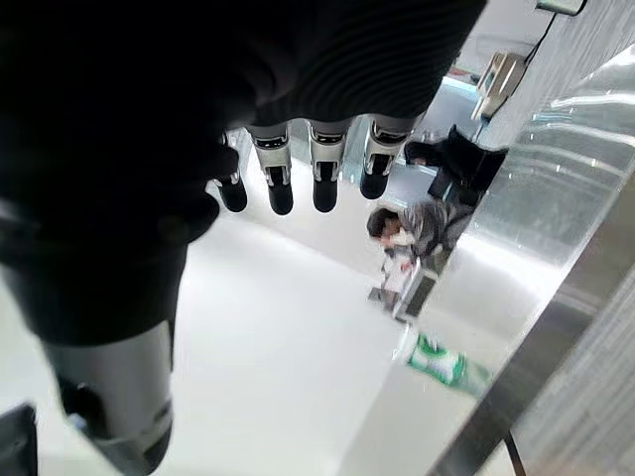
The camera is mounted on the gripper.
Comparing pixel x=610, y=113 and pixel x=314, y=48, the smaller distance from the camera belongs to pixel x=314, y=48.
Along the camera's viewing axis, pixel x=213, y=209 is 6.1 cm out.
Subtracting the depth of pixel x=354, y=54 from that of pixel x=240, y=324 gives 137.5 cm.
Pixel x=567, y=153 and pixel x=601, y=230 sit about 18.7 cm from each other.
